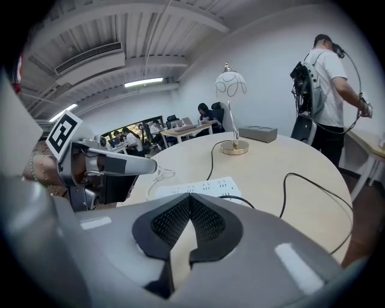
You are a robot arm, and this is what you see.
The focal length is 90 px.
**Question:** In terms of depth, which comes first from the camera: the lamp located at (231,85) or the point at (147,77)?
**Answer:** lamp located at (231,85)

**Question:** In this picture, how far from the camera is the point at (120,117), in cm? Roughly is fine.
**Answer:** 277

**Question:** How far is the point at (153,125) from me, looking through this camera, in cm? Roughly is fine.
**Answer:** 315

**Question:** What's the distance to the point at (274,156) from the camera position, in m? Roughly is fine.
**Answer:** 0.31

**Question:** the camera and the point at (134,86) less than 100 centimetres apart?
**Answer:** Nope.

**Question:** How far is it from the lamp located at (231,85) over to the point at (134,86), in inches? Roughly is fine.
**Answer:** 147

